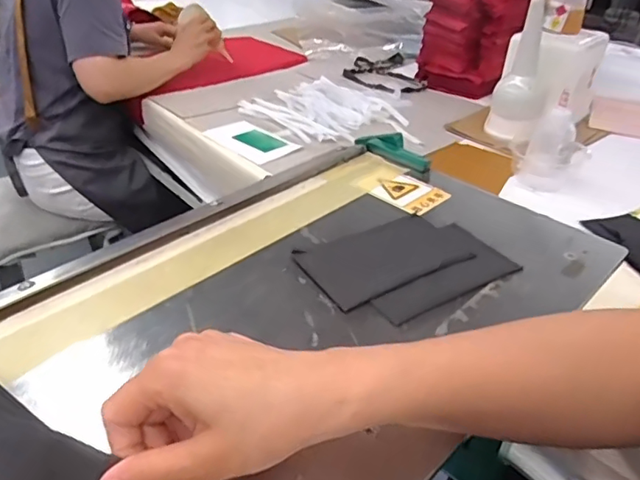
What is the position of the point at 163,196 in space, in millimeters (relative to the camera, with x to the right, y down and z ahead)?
(-360, -99, 1241)

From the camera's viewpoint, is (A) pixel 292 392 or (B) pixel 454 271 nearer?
(A) pixel 292 392

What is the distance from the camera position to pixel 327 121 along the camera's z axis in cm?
103.2

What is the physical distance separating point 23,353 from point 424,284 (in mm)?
300

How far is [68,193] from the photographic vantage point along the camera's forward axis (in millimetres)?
1137

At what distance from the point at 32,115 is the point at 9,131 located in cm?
9.3

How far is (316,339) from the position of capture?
38.8cm

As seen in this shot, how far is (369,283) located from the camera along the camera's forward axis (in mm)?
448

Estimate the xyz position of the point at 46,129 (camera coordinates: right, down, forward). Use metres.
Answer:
(-0.536, -0.217, 1.049)

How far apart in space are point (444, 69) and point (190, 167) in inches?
23.85

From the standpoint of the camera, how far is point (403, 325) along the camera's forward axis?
40.9 centimetres

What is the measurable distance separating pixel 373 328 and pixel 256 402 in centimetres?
16.1

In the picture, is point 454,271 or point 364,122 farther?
point 364,122

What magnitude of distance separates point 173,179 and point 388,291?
2.656ft

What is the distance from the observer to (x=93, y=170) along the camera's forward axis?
45.12 inches

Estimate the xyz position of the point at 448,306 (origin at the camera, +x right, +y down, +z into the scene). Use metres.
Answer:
(0.099, 0.051, 0.428)

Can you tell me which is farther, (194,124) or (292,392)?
(194,124)

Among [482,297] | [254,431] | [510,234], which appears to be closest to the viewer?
[254,431]

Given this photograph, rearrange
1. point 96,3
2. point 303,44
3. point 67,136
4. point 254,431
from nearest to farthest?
point 254,431
point 96,3
point 67,136
point 303,44

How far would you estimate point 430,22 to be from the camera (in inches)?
47.97

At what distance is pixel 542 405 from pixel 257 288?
0.714 feet

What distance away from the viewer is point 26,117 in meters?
1.047

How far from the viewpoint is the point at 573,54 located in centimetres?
106.3
